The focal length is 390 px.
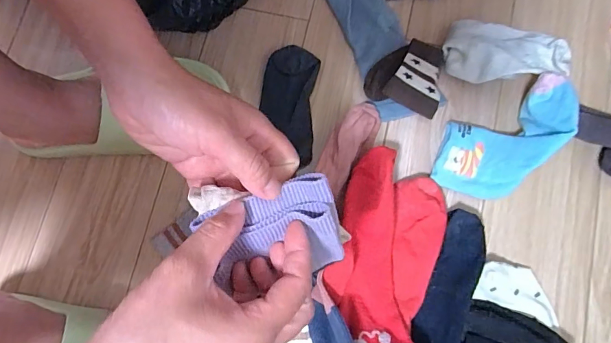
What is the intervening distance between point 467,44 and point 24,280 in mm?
571

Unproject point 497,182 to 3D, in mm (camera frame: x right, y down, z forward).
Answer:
(212, 12, 434)

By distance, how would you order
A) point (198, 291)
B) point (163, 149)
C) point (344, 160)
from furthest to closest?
point (344, 160)
point (163, 149)
point (198, 291)

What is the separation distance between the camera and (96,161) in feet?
1.534

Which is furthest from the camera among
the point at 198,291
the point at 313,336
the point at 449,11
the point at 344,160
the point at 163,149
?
the point at 449,11

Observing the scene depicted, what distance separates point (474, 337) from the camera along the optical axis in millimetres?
412

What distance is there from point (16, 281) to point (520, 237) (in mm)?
570

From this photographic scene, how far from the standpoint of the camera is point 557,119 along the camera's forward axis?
0.404 m

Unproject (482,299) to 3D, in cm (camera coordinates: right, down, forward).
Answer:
(19.0, 13.7, 42.1)

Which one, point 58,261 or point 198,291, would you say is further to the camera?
point 58,261

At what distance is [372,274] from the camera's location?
16.15 inches

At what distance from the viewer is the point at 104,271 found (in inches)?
17.69

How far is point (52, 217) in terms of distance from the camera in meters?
0.462

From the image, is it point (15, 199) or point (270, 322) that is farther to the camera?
point (15, 199)

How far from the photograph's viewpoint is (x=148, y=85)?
0.229 metres

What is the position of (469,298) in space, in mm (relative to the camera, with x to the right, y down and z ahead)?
(175, 135, 419)

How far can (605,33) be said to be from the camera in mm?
482

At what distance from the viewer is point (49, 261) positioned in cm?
45.0

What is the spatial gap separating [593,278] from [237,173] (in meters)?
0.414

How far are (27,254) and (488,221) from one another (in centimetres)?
53.0

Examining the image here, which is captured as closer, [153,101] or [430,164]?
[153,101]

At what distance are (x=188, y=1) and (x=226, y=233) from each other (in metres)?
0.220

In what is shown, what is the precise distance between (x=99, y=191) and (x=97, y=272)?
0.094 meters
